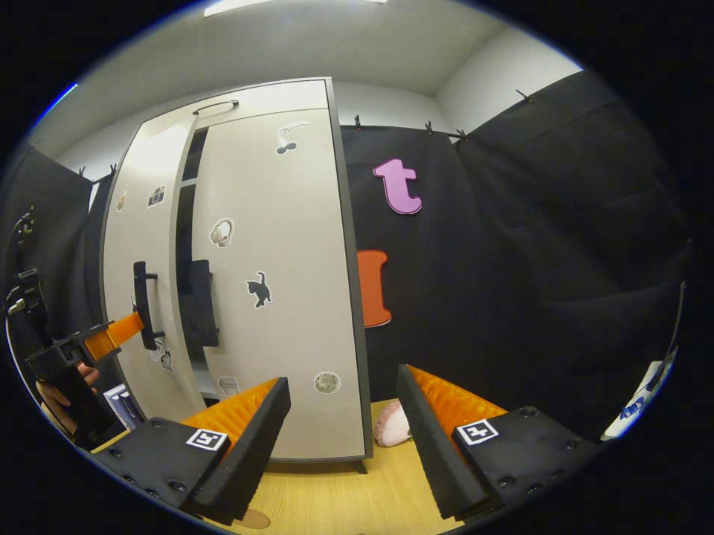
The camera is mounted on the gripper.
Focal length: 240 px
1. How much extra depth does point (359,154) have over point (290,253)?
Around 61.1cm.
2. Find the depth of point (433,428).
Around 7.3cm.
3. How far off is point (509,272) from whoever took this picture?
Around 80.8cm.
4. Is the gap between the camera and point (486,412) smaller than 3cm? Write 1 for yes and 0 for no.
0
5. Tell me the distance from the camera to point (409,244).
Around 93.6cm.
